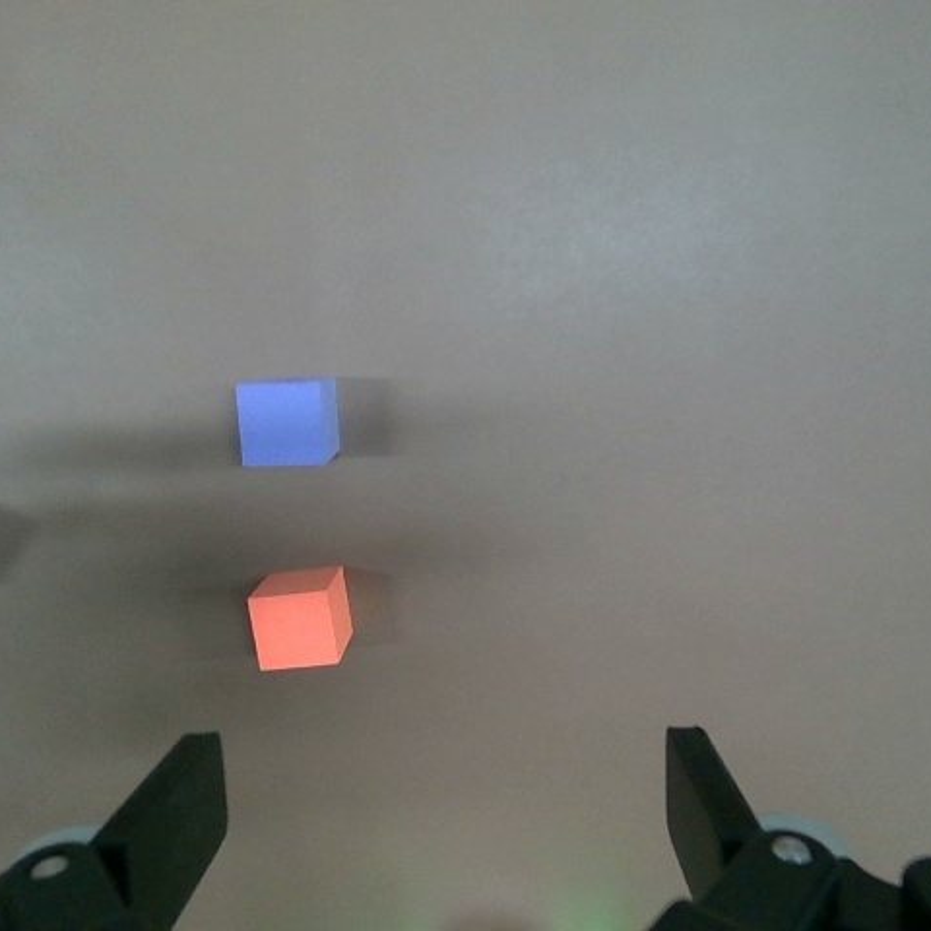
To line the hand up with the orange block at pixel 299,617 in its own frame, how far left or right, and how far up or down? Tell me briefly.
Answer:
The gripper should go 13.4 centimeters left and 10.0 centimeters down.
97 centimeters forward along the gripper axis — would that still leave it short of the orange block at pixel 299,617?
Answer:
nope
